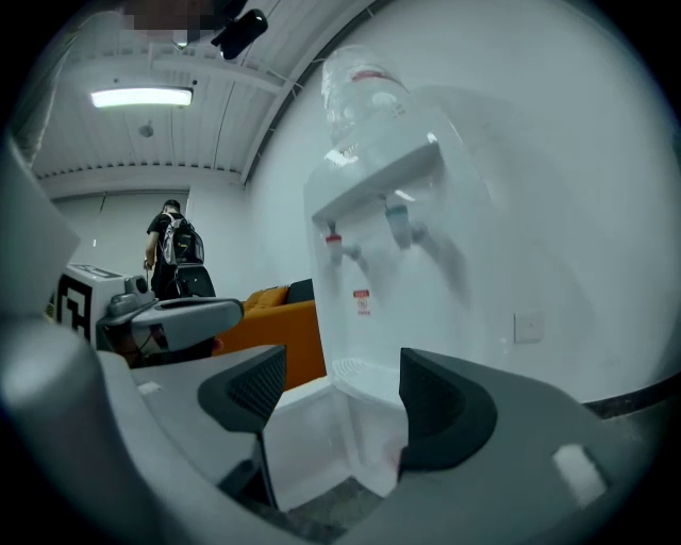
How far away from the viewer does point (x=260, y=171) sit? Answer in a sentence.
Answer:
The distance between the lens and point (x=260, y=171) is 6.4 feet.
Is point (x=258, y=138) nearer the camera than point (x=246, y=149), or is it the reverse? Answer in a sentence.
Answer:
Between point (x=258, y=138) and point (x=246, y=149), the one more in the foreground is point (x=258, y=138).
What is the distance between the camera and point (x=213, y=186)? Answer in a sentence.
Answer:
From the lens, point (x=213, y=186) is about 6.9 feet away.
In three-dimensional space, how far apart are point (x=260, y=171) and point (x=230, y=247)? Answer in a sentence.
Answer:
The straight-line distance between point (x=260, y=171) and point (x=230, y=247) is 4.0 feet.
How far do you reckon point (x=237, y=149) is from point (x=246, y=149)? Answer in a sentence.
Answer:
Point (x=246, y=149) lies at a distance from point (x=237, y=149) of about 0.4 feet.
